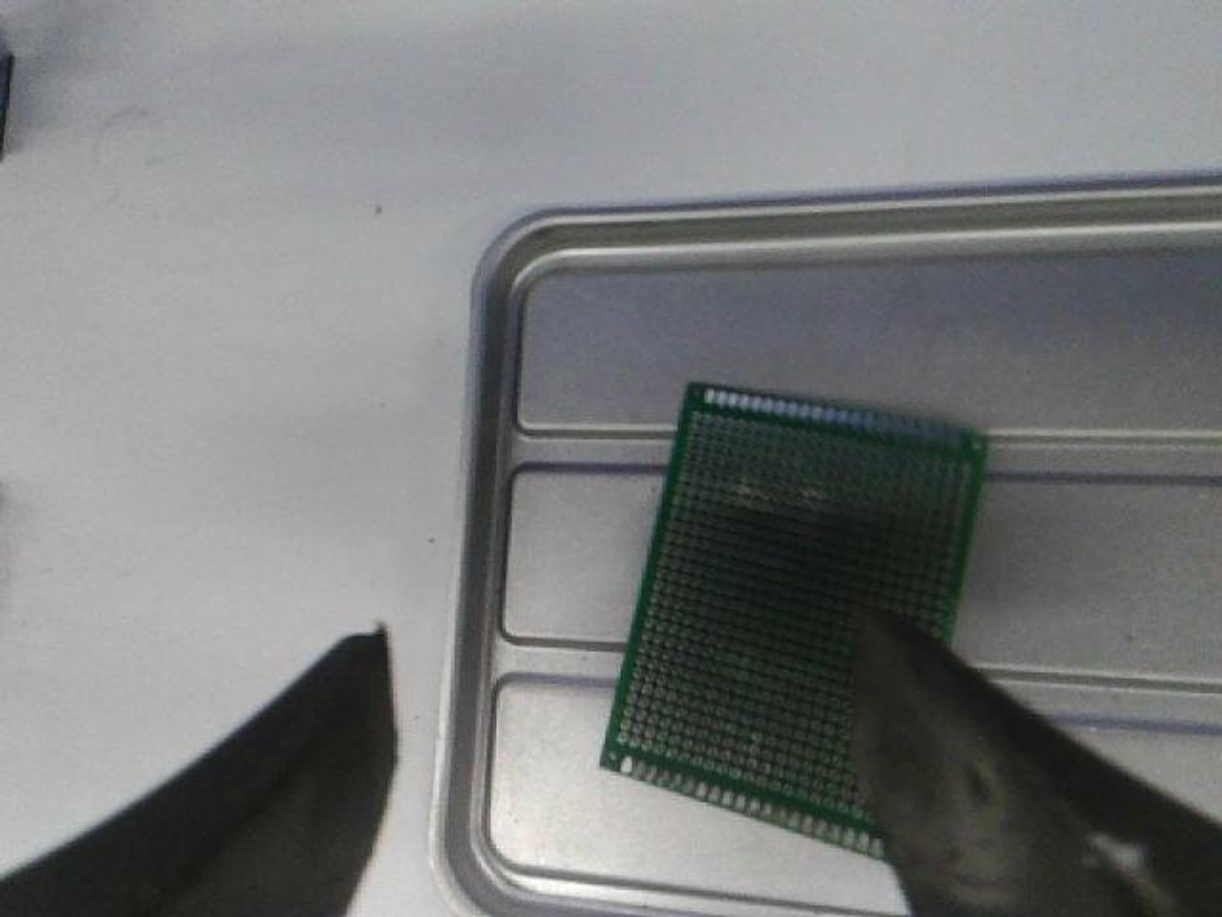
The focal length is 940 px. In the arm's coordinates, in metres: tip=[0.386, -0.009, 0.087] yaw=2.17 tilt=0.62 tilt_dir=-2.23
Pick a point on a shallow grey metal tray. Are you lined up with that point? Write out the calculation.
Shallow grey metal tray: pixel (501, 574)
Where the gripper would land if it went straight down: (712, 679)
Offset right in the image ≈ -0.045 m
Offset up in the image ≈ 0.023 m
Image right, in the arm's axes = (cos(yaw), sin(yaw)) = (cos(2.17), sin(2.17)) = (-0.564, 0.826)
Image up, in the arm's axes = (-sin(yaw), cos(yaw)) = (-0.826, -0.564)
Move = offset right * image right + offset up * image up = -0.045 * (-0.564, 0.826) + 0.023 * (-0.826, -0.564) = (0.006, -0.050) m
New position = tip + move = (0.386, -0.009) + (0.006, -0.050) = (0.392, -0.059) m
Length of the move = sqrt(0.006^2 + (-0.050)^2) = 0.050 m
Lined up (within 0.02 m)? 0.050 >= 0.02, so no
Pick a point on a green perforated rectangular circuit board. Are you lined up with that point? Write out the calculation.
Green perforated rectangular circuit board: pixel (802, 602)
Where the gripper would land if it went straight down: (712, 679)
Offset right in the image ≈ 0.019 m
Offset up in the image ≈ 0.015 m
Image right, in the arm's axes = (cos(yaw), sin(yaw)) = (cos(2.17), sin(2.17)) = (-0.564, 0.826)
Image up, in the arm's axes = (-sin(yaw), cos(yaw)) = (-0.826, -0.564)
Move = offset right * image right + offset up * image up = 0.019 * (-0.564, 0.826) + 0.015 * (-0.826, -0.564) = (-0.023, 0.007) m
New position = tip + move = (0.386, -0.009) + (-0.023, 0.007) = (0.363, -0.002) m
Length of the move = sqrt((-0.023)^2 + 0.007^2) = 0.024 m
Lined up (within 0.02 m)? 0.024 >= 0.02, so no
